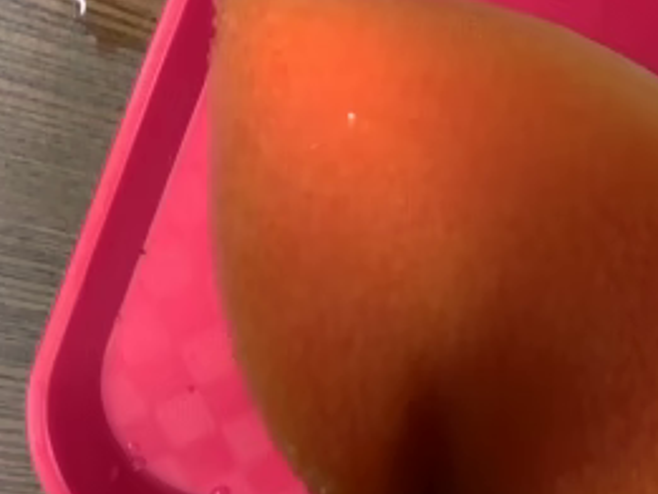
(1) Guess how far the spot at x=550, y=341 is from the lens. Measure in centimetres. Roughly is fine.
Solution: 7
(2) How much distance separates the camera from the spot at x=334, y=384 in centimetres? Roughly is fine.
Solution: 8
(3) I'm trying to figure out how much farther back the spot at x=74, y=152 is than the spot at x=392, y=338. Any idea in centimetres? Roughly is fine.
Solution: 12
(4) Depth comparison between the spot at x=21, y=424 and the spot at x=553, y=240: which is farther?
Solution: spot at x=21, y=424
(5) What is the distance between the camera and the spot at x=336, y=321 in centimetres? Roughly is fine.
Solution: 8
